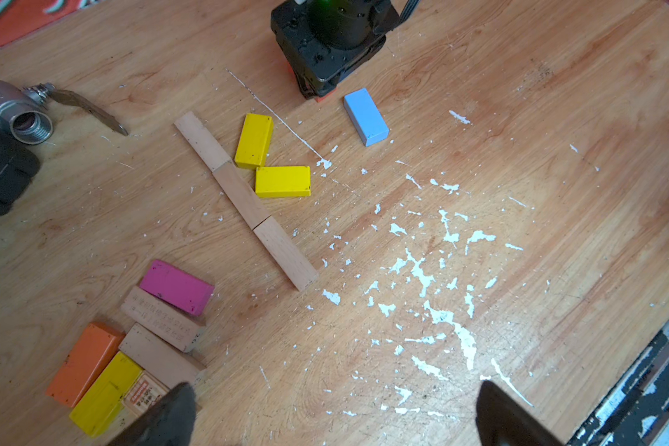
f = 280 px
Q1. Is the yellow block at (98, 407) narrow enough for gripper fingers that max out at 0.7 inches?
A1. No

Q2. I need the magenta block at (167, 282) at the blue block at (359, 104). Do I move it left or right in the picture?
A2. right

Q3. From the camera's view, compared with the blue block at (359, 104), is the yellow block at (98, 407) right or left?
A3. left

Q4. In the robot's view, is the orange block at (92, 353) narrower than 2.9 inches?
A4. Yes

Q5. Look at the orange block at (92, 353): is the blue block at (359, 104) to its left or its right in the photo?
A5. right

Q6. vertically in the picture, does the magenta block at (167, 282) go down or up to reach the yellow block at (98, 407)?
A6. down

Q7. To drag the orange block at (92, 353) across to the magenta block at (167, 282), does it go up or down in the image?
A7. up

Q8. The direction from the blue block at (359, 104) to the yellow block at (98, 407) in the image: down or up?
A8. down

